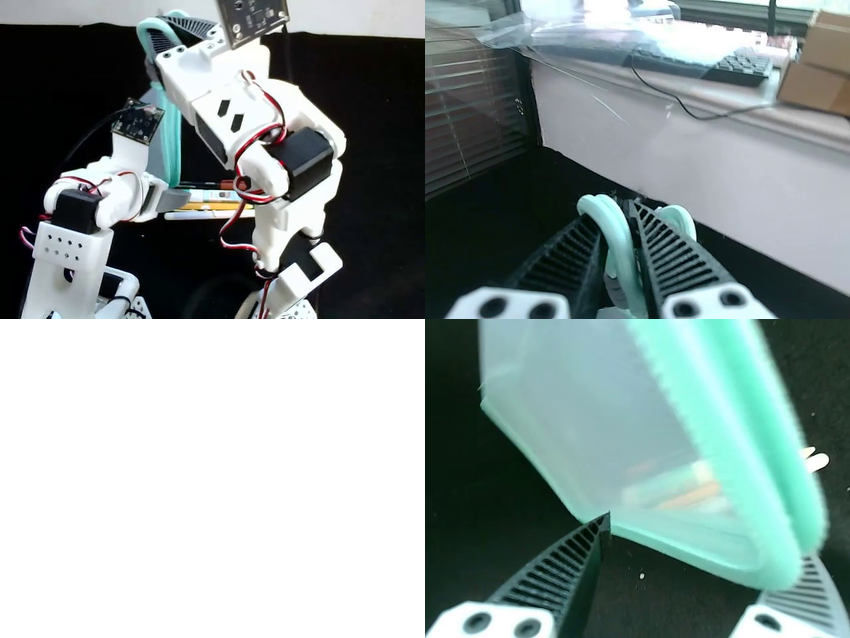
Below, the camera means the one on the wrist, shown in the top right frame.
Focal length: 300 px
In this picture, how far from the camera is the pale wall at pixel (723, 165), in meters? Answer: approximately 0.473 metres
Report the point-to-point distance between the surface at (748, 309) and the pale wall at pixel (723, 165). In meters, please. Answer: approximately 0.417 metres
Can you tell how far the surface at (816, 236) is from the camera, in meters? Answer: approximately 0.444 metres
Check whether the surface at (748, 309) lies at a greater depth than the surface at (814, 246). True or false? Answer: false
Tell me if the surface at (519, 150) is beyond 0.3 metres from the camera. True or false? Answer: true
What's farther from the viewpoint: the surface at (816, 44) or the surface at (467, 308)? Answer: the surface at (816, 44)
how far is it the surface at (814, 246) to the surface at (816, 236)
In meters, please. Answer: approximately 0.018 metres
